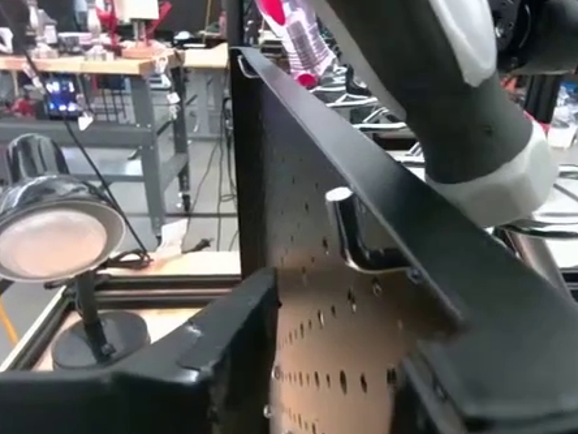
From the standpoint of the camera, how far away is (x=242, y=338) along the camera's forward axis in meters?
0.070

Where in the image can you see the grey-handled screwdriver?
(471,94)

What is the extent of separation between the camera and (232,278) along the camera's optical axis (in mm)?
835

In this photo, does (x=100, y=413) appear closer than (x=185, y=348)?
Yes

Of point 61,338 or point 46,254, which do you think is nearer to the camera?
point 46,254

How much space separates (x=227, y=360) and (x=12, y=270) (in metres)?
0.473

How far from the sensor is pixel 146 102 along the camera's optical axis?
7.753 ft

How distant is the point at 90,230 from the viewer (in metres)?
0.459

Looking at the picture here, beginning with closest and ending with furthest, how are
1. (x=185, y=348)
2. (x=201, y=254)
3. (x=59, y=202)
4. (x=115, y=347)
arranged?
(x=185, y=348)
(x=59, y=202)
(x=115, y=347)
(x=201, y=254)

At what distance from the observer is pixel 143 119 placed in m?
2.391

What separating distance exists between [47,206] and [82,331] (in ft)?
1.016

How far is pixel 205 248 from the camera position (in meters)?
1.001

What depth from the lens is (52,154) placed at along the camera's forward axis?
494mm

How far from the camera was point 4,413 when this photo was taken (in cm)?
3.6

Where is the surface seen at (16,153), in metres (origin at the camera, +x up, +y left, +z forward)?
(0.071, 0.303, 0.488)

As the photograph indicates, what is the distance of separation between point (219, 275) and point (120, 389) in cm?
81.6

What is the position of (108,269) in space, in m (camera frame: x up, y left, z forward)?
(-0.104, 0.357, 0.863)
